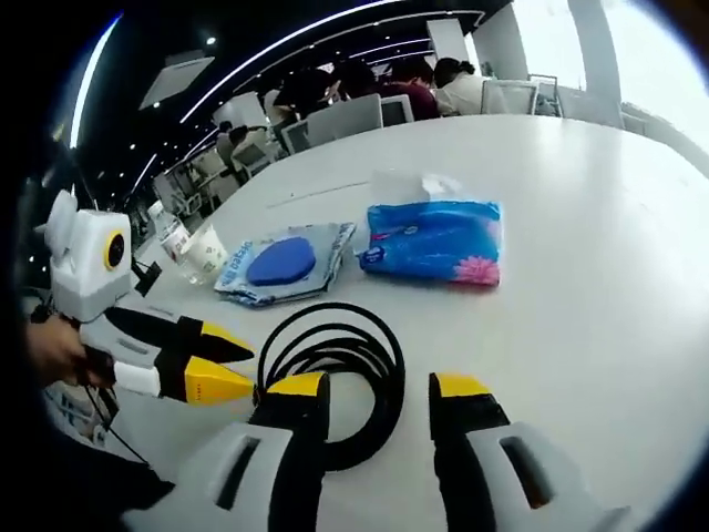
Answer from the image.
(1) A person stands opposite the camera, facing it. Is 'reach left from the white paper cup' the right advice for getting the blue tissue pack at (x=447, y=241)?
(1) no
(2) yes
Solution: 2
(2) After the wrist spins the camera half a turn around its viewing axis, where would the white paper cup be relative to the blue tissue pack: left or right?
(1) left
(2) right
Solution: 2
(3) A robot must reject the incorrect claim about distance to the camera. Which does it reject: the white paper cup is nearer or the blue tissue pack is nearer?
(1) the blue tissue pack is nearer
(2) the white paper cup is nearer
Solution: 2
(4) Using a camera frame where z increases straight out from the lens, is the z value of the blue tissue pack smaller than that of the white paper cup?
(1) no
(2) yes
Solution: 2
